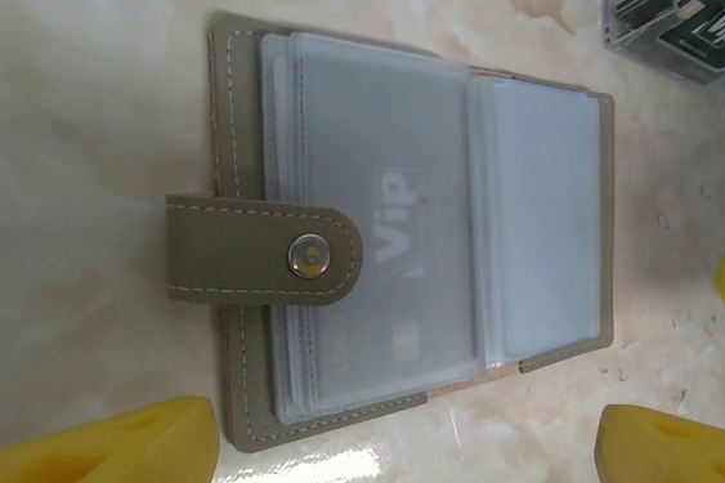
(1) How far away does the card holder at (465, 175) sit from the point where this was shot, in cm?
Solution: I'd say 15.5cm.
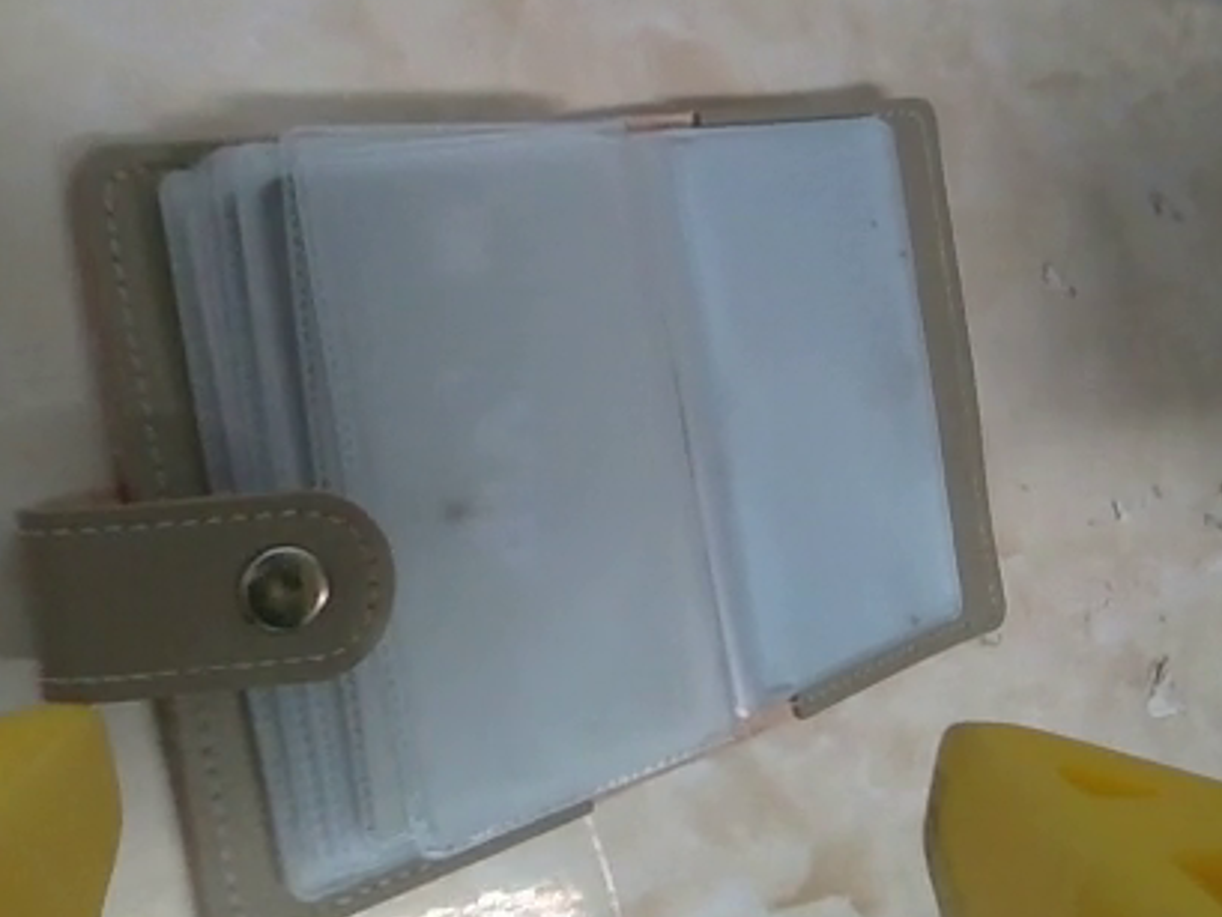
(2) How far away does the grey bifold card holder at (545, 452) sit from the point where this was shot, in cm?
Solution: I'd say 16.9cm.
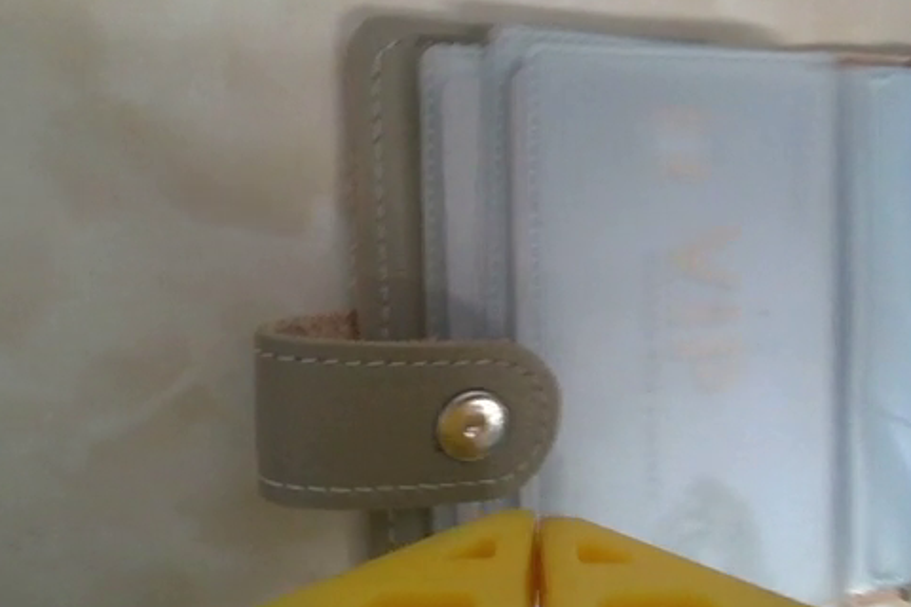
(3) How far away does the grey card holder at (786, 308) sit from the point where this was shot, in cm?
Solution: I'd say 12.4cm.
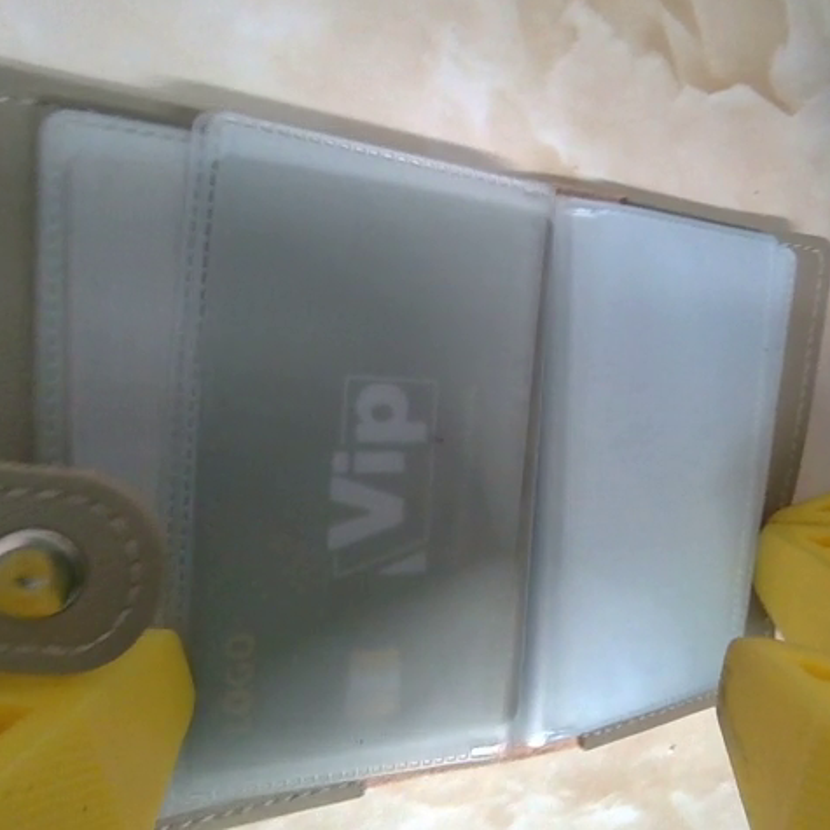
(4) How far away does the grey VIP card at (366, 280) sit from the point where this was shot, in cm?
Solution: I'd say 9.9cm.
